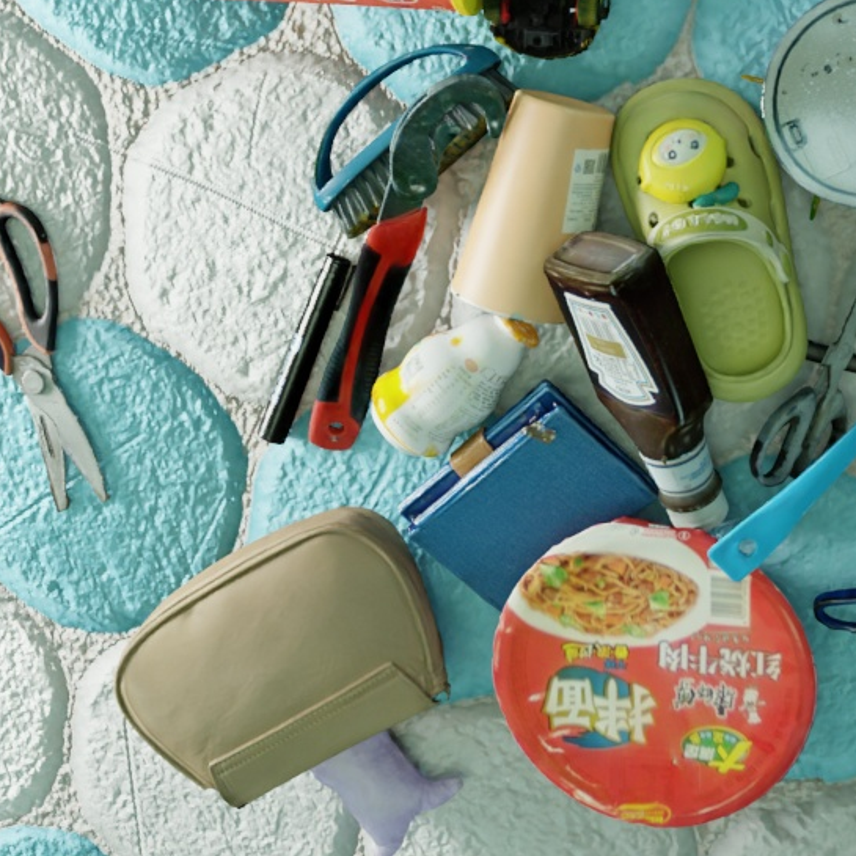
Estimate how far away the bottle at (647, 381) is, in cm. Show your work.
Opposite edges: (588, 232), (713, 528)
True size ≈ 18.3 cm
Apparent size = sqrt((713 - 588)^2 + (528 - 232)^2) = 321 px
Focal length ≈ 1440 px
Depth = focal length * true size / apparent size = 1440 * 18.3 / 321 = 82.1 cm
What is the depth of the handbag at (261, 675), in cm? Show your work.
Opposite edges: (136, 730), (422, 579)
True size ≈ 20.8 cm
Apparent size = sqrt((422 - 136)^2 + (730 - 579)^2) = 323 px
Depth = focal length * true size / apparent size = 1440 * 20.8 / 323 = 92.7 cm
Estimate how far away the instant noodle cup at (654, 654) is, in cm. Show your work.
Opposite edges: (493, 672), (816, 674)
True size ≈ 19.8 cm
Apparent size = sqrt((816 - 493)^2 + (674 - 672)^2) = 323 px
Depth = focal length * true size / apparent size = 1440 * 19.8 / 323 = 88.3 cm
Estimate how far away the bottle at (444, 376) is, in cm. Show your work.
Opposite edges: (386, 441), (520, 320)
True size ≈ 11.0 cm
Apparent size = sqrt((520 - 386)^2 + (441 - 320)^2) = 181 px
Depth = focal length * true size / apparent size = 1440 * 11.0 / 181 = 87.5 cm
